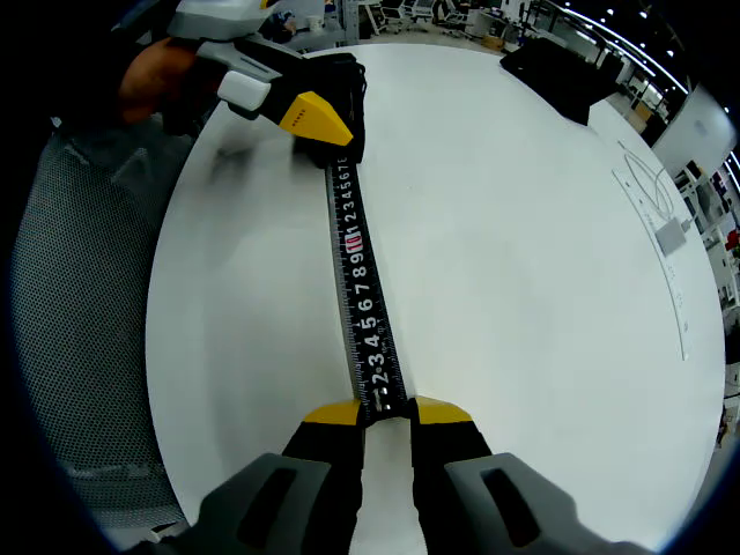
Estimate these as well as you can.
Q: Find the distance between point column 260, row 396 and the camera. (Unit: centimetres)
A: Approximately 12.5 centimetres.
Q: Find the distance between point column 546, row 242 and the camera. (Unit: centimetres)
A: Approximately 16.2 centimetres.
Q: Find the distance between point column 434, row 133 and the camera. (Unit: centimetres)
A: Approximately 20.3 centimetres.
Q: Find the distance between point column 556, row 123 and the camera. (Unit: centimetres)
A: Approximately 24.1 centimetres.
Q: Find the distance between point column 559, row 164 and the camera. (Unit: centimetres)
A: Approximately 20.0 centimetres.
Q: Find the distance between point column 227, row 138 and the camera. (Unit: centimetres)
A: Approximately 21.5 centimetres.
